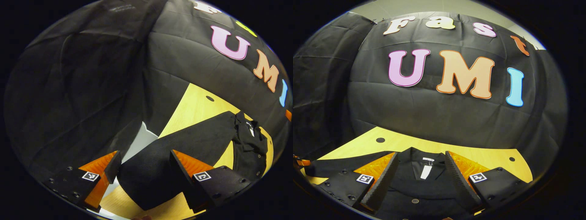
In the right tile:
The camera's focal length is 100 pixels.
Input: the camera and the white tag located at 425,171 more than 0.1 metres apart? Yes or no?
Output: yes
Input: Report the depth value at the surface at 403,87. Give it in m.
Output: That's 0.627 metres.
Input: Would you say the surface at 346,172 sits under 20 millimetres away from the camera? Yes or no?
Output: no
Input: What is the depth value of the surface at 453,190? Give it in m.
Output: Maybe 0.238 metres.
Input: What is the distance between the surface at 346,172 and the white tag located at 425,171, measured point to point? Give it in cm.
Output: roughly 34.7 centimetres
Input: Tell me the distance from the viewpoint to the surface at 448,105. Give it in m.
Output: 0.617 metres.
